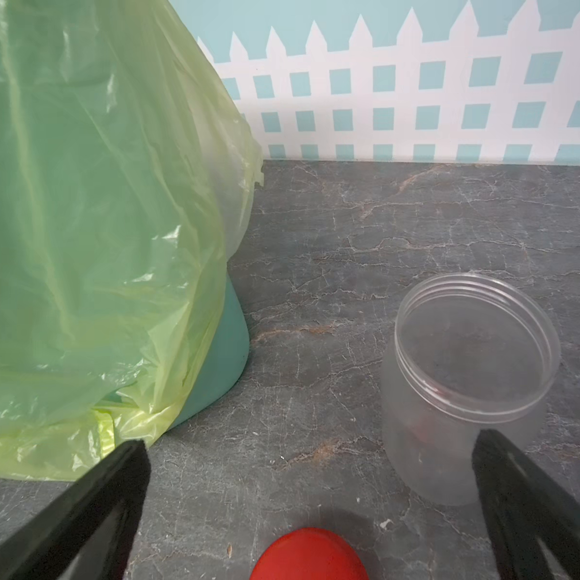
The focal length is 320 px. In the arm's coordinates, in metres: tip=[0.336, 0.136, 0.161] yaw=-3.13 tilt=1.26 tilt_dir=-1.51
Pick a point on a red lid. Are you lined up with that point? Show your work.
Red lid: at (309, 552)
Where the gripper would land if lowered straight down: (341, 546)
Offset right in the picture ≈ -0.018 m
Offset up in the picture ≈ -0.003 m
Picture right, in the arm's axes = (cos(yaw), sin(yaw)) = (cos(-3.13), sin(-3.13)) = (-1.000, -0.012)
Picture up, in the arm's axes = (-sin(yaw), cos(yaw)) = (0.012, -1.000)
Move = offset right * picture right + offset up * picture up = -0.018 * (-1.000, -0.012) + (-0.003) * (0.012, -1.000) = (0.018, 0.003) m
New position = tip + move = (0.336, 0.136) + (0.018, 0.003) = (0.354, 0.139) m
Distance to move = sqrt(0.018^2 + 0.003^2) = 0.018 m
Lined up (within 0.02 m)? 0.018 < 0.02, so yes
